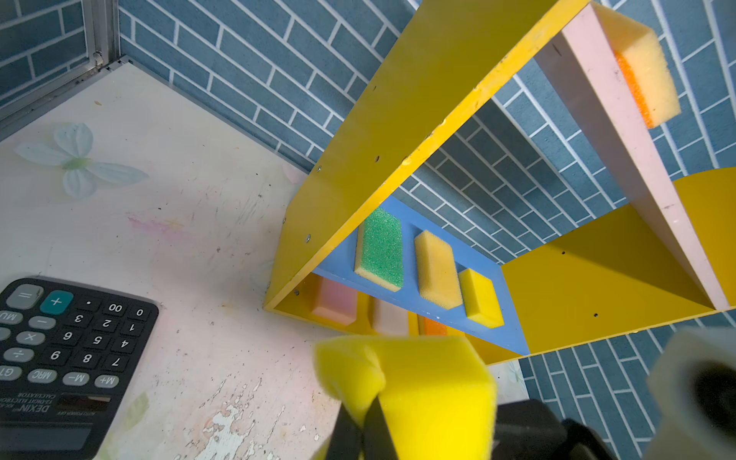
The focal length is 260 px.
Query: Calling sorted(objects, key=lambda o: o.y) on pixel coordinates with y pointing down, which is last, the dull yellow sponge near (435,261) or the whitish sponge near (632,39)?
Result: the dull yellow sponge
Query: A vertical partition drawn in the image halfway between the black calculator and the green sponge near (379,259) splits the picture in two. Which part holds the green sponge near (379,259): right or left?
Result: right
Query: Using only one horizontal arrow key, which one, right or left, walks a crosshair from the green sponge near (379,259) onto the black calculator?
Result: left
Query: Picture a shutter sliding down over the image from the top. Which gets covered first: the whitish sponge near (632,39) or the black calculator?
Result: the whitish sponge
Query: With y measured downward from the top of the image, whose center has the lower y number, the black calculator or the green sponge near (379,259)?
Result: the green sponge
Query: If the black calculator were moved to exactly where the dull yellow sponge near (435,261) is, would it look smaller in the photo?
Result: yes
